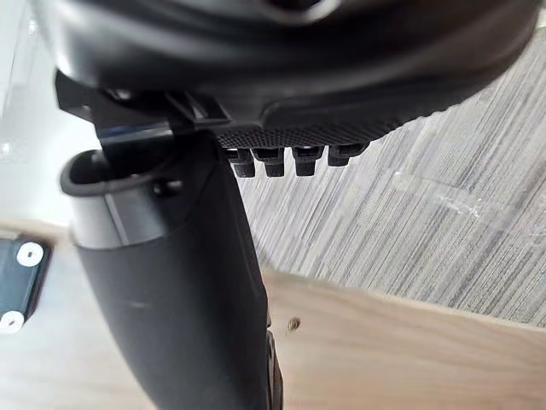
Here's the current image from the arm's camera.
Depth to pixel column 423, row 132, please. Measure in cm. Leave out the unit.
79.5
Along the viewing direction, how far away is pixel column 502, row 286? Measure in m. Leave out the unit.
0.648
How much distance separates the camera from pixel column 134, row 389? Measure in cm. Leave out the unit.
17.8
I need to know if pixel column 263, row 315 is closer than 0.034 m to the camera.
Nope.
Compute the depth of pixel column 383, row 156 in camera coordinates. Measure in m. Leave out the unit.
0.732
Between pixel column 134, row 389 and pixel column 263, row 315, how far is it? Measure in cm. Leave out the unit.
17.3
